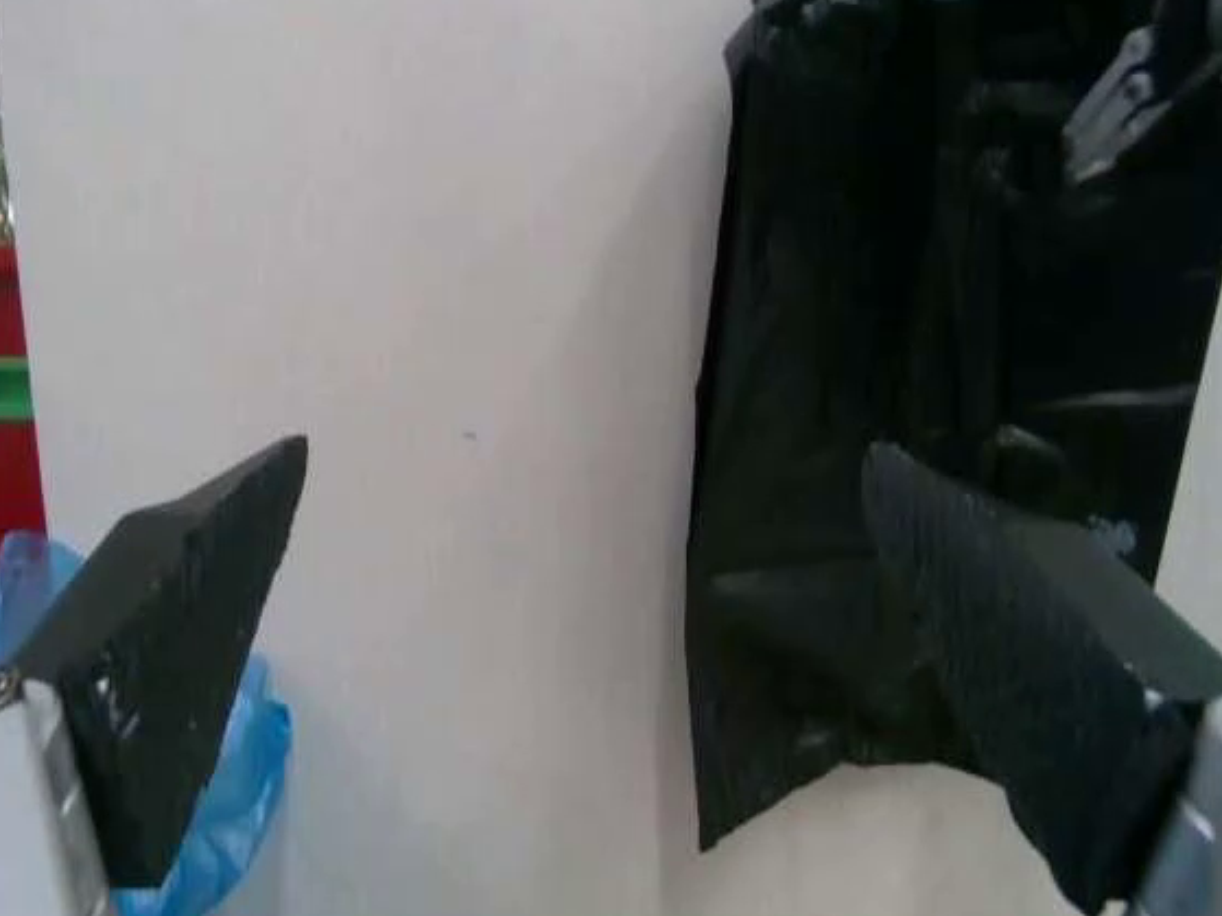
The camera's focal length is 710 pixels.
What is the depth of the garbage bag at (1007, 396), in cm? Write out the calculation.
Physical size ≈ 29.4 cm
Opposite edges: (700, 379), (1189, 407)
Size in pixels = √((1189 - 700)² + (407 - 379)²) = 490 px
Depth = focal length × physical size / size in pixels = 710 × 29.4 / 490 = 42.6 cm
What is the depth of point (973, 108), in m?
0.425
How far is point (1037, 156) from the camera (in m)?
0.424
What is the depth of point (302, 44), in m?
0.423
